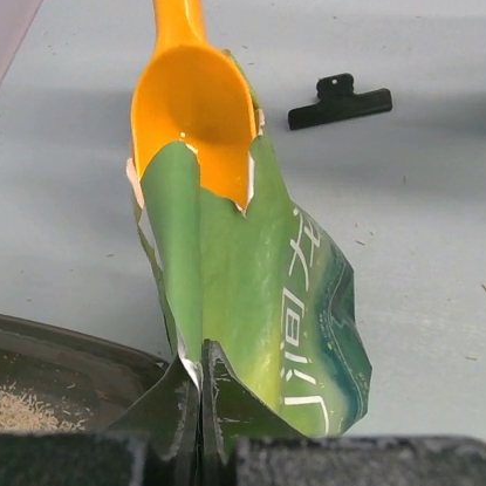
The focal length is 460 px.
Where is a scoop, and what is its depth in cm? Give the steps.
Position in the image: (193, 97)
Opposite edges: (134, 92), (252, 107)
Apparent size = sqrt((252 - 134)**2 + (107 - 92)**2) = 119 px
True size ~ 6.0 cm
Distance from the camera = focal length * true size / apparent size = 460 * 6.0 / 119 = 23.2 cm
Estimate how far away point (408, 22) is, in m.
0.48
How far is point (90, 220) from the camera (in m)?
0.50
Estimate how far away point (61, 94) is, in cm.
58.6
